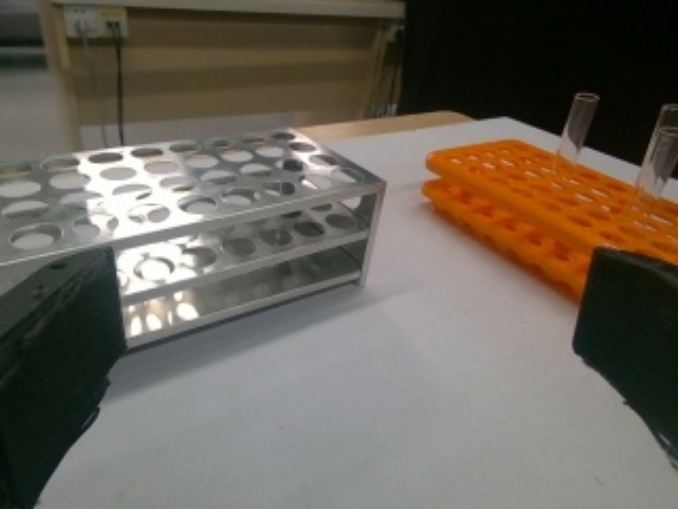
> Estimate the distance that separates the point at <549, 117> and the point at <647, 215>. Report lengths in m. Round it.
1.11
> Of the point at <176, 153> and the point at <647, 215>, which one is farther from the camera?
point at <647, 215>
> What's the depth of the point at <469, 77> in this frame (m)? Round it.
1.51
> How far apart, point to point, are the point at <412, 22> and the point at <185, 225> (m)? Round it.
1.53
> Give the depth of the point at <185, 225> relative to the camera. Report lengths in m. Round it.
0.20
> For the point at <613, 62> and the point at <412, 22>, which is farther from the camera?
point at <412, 22>
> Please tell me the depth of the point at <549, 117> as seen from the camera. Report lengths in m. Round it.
1.32
